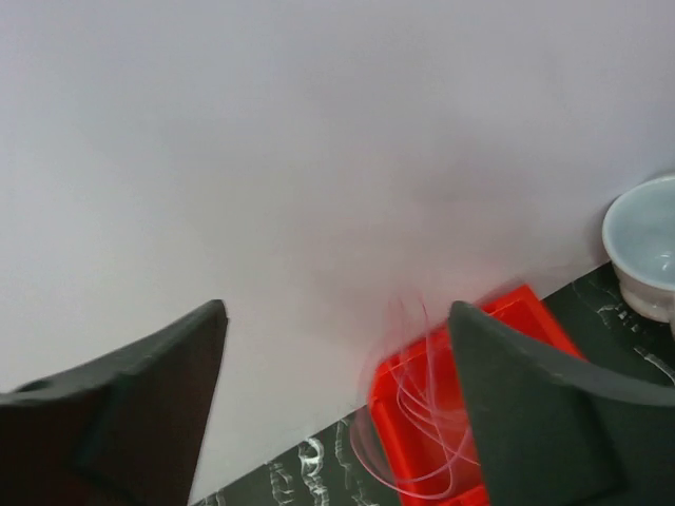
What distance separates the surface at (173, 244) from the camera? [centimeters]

19.8 cm

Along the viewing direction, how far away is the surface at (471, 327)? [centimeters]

12.7 cm

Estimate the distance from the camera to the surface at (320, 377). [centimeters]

35.1 cm

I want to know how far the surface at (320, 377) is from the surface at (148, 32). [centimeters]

28.3 cm

